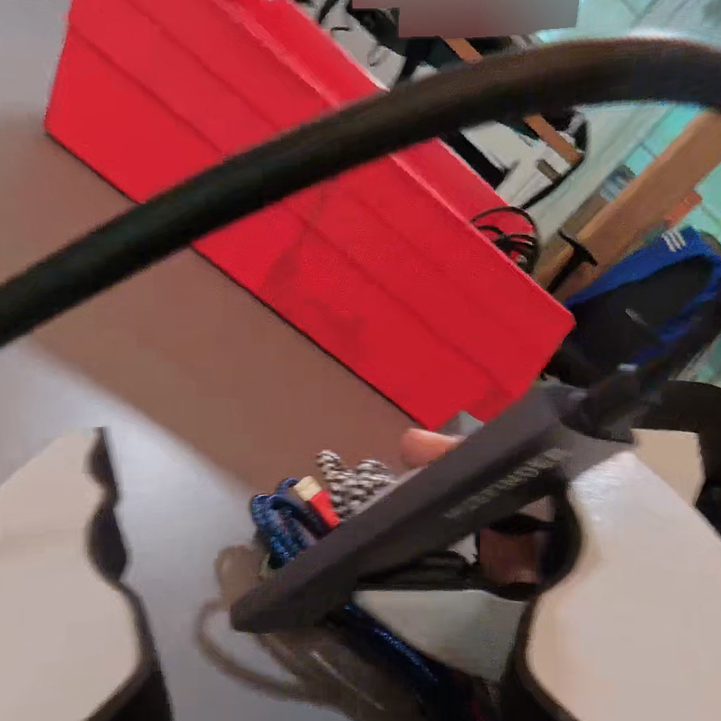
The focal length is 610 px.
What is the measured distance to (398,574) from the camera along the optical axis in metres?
0.127

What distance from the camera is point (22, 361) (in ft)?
0.674

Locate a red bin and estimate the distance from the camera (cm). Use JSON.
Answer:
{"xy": [203, 86], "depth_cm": 30.6}

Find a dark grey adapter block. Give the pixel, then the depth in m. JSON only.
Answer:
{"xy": [410, 520], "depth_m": 0.107}

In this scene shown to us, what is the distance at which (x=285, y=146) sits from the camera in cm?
6.4

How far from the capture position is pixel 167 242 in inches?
2.64

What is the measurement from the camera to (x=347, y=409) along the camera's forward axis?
327 mm

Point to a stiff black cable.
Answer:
[324, 130]

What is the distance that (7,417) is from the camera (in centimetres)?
18.4

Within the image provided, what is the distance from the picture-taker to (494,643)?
124mm
